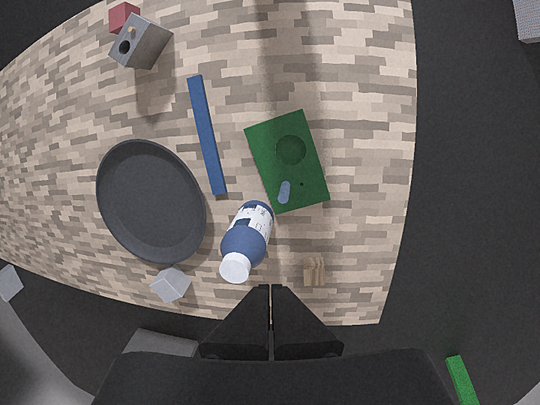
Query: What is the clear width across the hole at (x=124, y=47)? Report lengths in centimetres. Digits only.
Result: 1.9
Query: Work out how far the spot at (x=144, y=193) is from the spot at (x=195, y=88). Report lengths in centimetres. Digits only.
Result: 18.0
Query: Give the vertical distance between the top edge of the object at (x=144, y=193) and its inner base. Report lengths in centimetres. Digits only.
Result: 1.6
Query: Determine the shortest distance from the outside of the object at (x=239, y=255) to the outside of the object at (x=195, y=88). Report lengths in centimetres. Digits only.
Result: 2.8
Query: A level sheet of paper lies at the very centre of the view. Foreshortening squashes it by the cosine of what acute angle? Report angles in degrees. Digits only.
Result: 23
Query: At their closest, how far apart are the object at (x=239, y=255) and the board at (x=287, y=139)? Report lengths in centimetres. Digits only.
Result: 0.7
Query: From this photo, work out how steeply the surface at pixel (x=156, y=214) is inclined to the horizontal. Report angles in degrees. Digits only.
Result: 0
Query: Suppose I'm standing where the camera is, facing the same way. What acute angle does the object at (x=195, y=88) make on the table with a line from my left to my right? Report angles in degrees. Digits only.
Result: 80
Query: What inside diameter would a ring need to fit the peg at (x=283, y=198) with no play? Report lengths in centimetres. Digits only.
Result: 1.2
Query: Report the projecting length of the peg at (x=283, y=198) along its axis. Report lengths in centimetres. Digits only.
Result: 4.7
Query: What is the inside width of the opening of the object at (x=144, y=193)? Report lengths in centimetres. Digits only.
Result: 20.3
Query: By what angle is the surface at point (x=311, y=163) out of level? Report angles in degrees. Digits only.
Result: 0
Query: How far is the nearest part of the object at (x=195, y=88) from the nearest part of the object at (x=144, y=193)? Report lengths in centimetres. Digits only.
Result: 1.4
